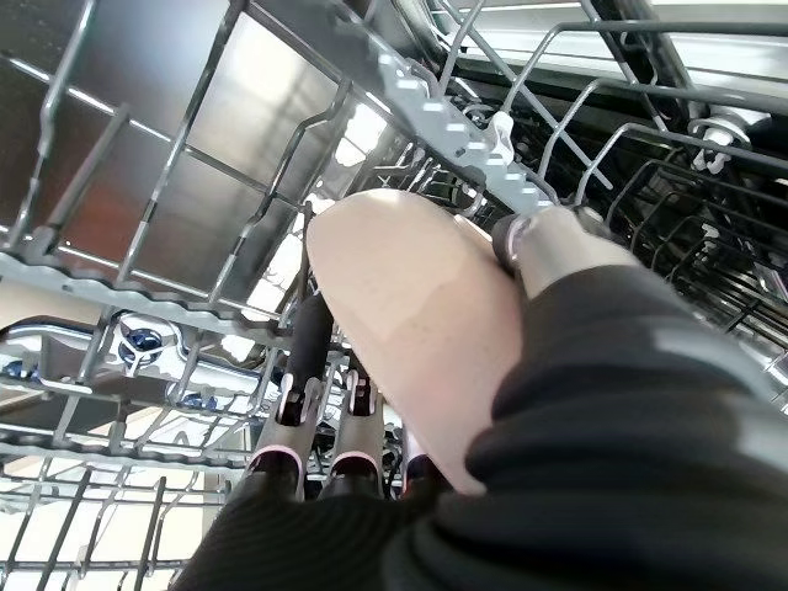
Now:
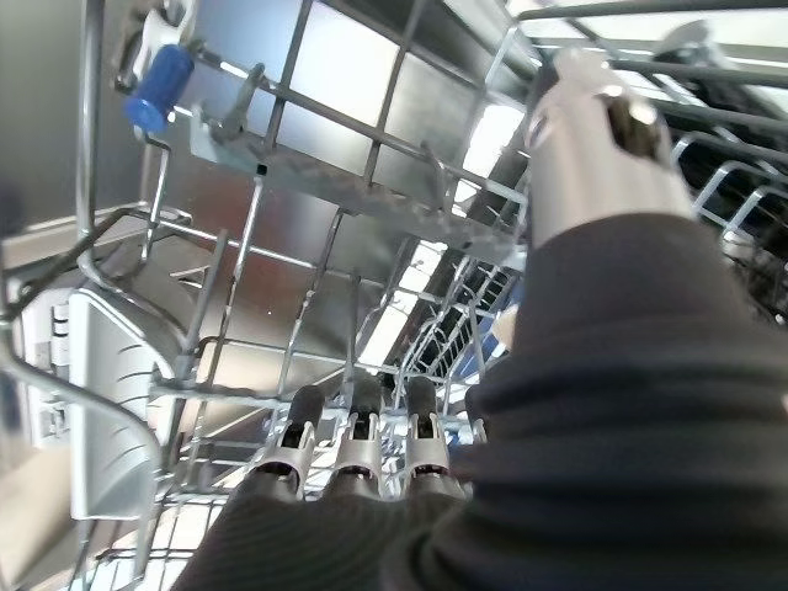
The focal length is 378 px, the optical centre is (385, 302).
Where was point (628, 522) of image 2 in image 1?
on the gripper
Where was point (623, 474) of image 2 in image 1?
on the gripper
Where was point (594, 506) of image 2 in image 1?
on the gripper
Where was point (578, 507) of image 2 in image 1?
on the gripper
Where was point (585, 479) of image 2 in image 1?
on the gripper
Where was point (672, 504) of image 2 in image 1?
on the gripper
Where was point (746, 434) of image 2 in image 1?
on the gripper
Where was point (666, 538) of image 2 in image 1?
on the gripper
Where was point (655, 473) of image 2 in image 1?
on the gripper
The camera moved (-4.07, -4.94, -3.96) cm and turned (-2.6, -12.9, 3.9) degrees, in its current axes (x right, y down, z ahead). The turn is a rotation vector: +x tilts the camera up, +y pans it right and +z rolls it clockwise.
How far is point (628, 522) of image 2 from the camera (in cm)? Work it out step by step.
Same point in image 1: it moves with the camera, so can't triangulate
Depth by eye ≈ 4.4 cm
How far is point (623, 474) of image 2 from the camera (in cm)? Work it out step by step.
Same point in image 1: it moves with the camera, so can't triangulate
Depth by eye ≈ 4.5 cm
